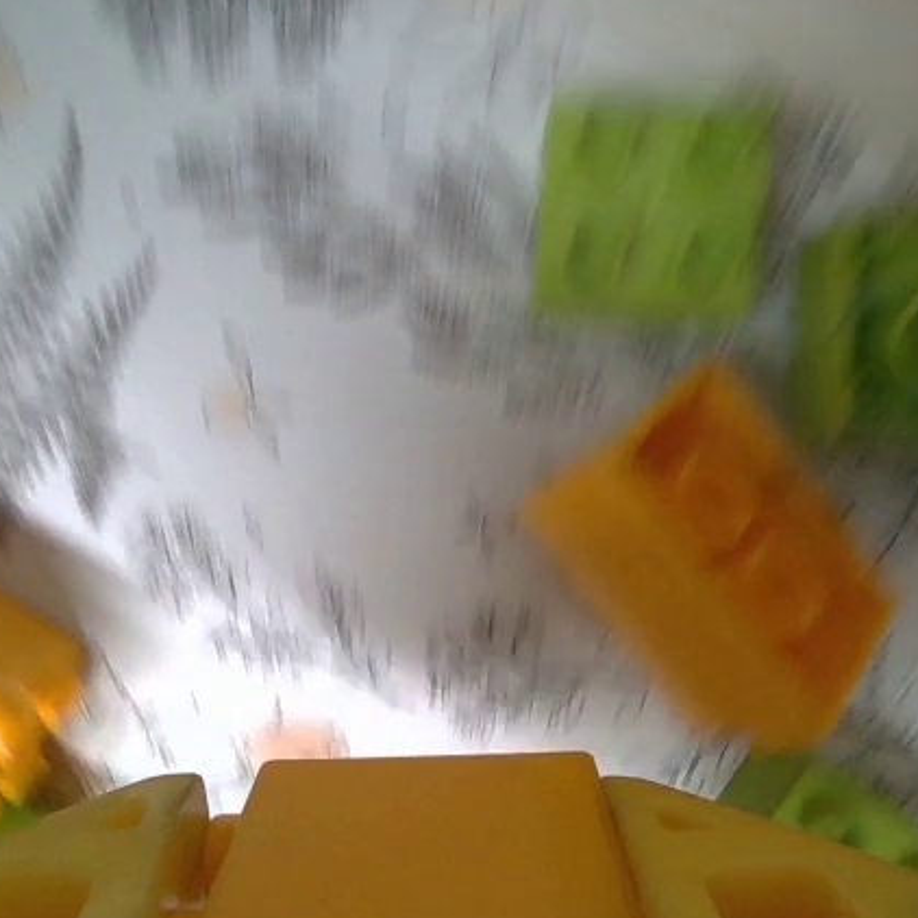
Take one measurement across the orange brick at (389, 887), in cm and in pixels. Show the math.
Actual span ≈ 3.4 cm
Endpoints: (212, 887), (634, 887)
Span in pixels = 634 − 212 = 422 px
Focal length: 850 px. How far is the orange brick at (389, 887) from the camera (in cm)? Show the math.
Depth = focal length × actual span / span in pixels = 850 × 3.4 / 422 = 6.8 cm
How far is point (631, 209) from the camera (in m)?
0.123
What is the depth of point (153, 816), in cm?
8.1
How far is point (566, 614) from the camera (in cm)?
14.9
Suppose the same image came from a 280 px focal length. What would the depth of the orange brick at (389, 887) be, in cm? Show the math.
Depth = focal length × actual span / span in pixels = 280 × 3.4 / 422 = 2.3 cm
